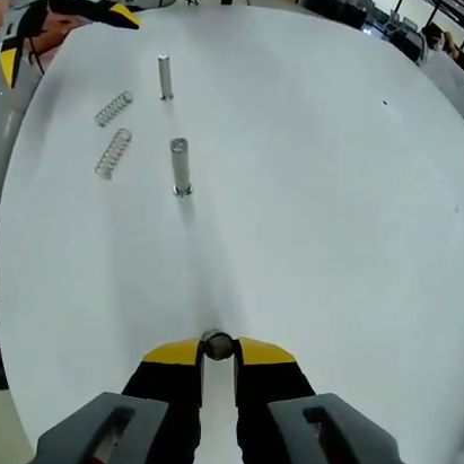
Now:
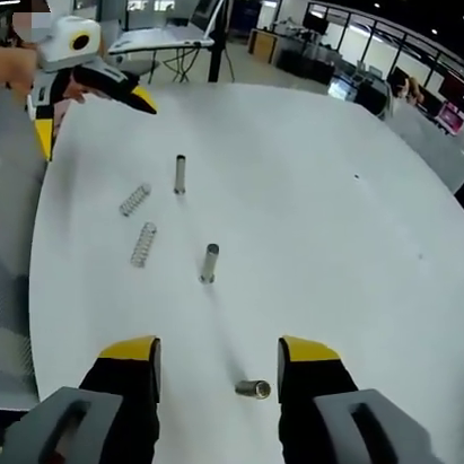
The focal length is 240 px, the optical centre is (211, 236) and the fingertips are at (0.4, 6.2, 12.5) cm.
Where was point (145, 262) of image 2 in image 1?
[113, 171]
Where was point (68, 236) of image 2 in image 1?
[41, 153]
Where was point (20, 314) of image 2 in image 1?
out of view
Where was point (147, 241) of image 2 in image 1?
[118, 148]
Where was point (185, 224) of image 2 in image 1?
[167, 131]
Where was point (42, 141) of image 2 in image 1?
[4, 71]
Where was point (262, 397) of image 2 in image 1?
[221, 359]
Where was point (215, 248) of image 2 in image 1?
[182, 144]
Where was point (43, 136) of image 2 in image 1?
[5, 65]
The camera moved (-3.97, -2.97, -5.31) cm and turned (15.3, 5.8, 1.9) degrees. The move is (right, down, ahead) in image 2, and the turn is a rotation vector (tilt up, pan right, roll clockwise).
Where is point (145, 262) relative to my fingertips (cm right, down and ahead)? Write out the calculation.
In image 1: (113, 171)
Lens distortion: too large to triangulate
Depth ≈ 25.6 cm
Right of the camera ≈ -7.2 cm
Down from the camera ≈ 3.0 cm
From the fingertips = (right, down, depth) - fingertips = (-7.2, 3.0, 25.6) - (0.4, 6.2, 12.5) = (-7.6, -3.2, 13.1) cm
Between the fingers? no
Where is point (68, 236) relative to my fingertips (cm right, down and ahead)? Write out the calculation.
In image 1: (41, 153)
Lens distortion: too large to triangulate
Depth ≈ 26.0 cm
Right of the camera ≈ -17.7 cm
Down from the camera ≈ 0.1 cm
From the fingertips = (right, down, depth) - fingertips = (-17.7, 0.1, 26.0) - (0.4, 6.2, 12.5) = (-18.1, -6.1, 13.5) cm
Between the fingers? no
